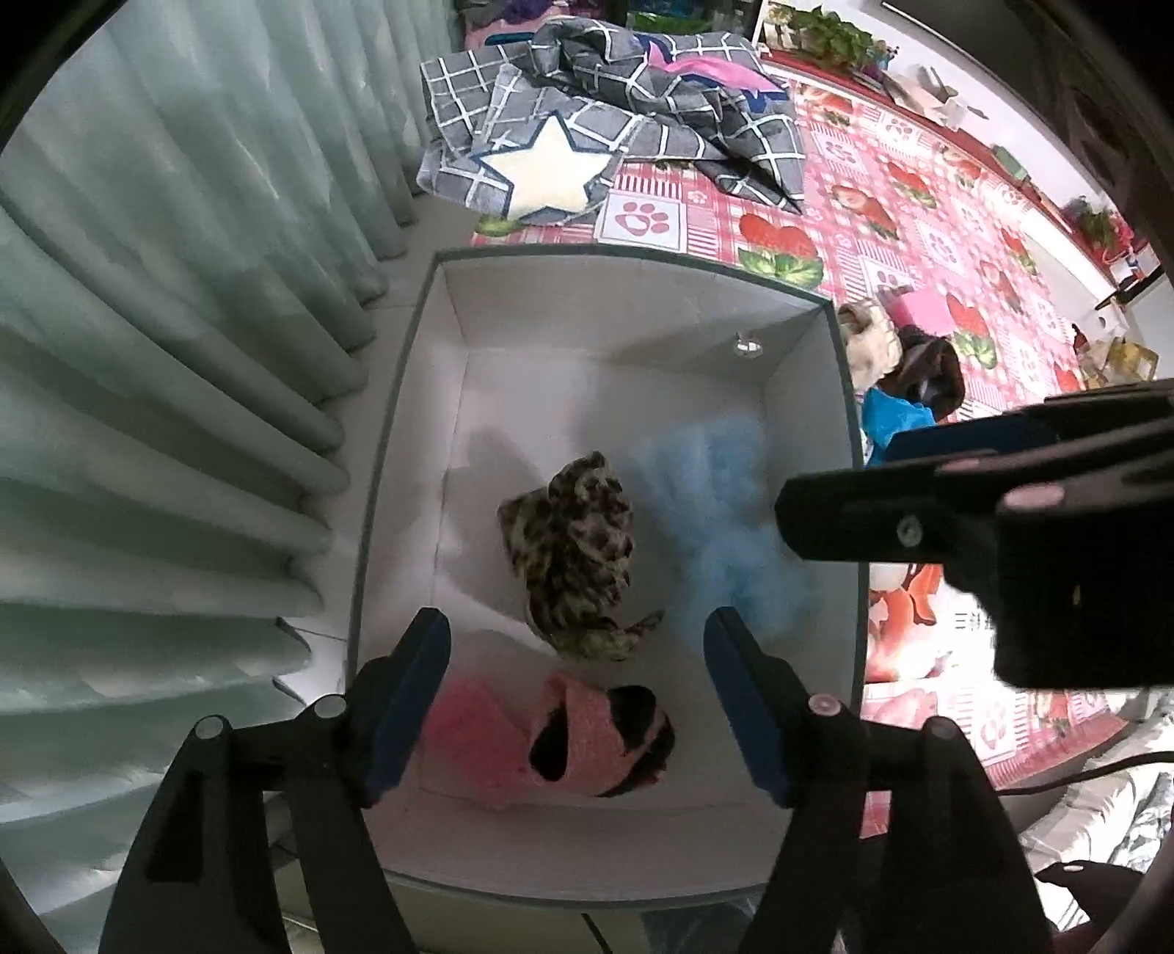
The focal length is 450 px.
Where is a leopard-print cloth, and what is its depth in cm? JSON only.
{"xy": [569, 531], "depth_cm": 20.4}
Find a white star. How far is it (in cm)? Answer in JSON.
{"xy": [548, 173], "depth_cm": 30.4}
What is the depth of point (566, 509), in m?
0.207
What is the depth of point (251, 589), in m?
0.583
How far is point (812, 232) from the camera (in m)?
0.325
